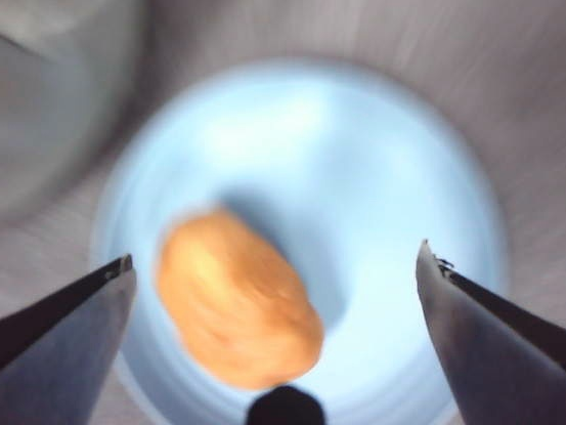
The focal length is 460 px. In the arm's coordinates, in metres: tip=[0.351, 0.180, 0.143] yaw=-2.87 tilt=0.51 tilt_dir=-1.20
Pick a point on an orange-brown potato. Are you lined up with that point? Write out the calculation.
Orange-brown potato: at (234, 299)
Where the gripper would land: (285, 258)
Gap right in the image ≈ -0.022 m
Gap up in the image ≈ -0.018 m
Image right, in the arm's axes = (cos(yaw), sin(yaw)) = (cos(-2.87), sin(-2.87)) = (-0.963, -0.268)
Image up, in the arm's axes = (-sin(yaw), cos(yaw)) = (0.268, -0.963)
Move = gap right * image right + gap up * image up = -0.022 * (-0.963, -0.268) + (-0.018) * (0.268, -0.963) = (0.016, 0.023) m
Target = tip + move = (0.351, 0.180) + (0.016, 0.023) = (0.367, 0.203) m
Distance to move = sqrt(0.016^2 + 0.023^2) = 0.028 m
Lined up (within 0.02 m)? 0.028 >= 0.02, so no
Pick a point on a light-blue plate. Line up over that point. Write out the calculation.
Light-blue plate: at (323, 153)
Where the gripper would land: (285, 258)
Gap right in the image ≈ 0.018 m
Gap up in the image ≈ 0.054 m
Image right, in the arm's axes = (cos(yaw), sin(yaw)) = (cos(-2.87), sin(-2.87)) = (-0.963, -0.268)
Image up, in the arm's axes = (-sin(yaw), cos(yaw)) = (0.268, -0.963)
Move = gap right * image right + gap up * image up = 0.018 * (-0.963, -0.268) + 0.054 * (0.268, -0.963) = (-0.003, -0.057) m
Target = tip + move = (0.351, 0.180) + (-0.003, -0.057) = (0.348, 0.123) m
Distance to move = sqrt((-0.003)^2 + (-0.057)^2) = 0.057 m
Lined up before the move (within 0.02 m)? 0.057 >= 0.02, so no
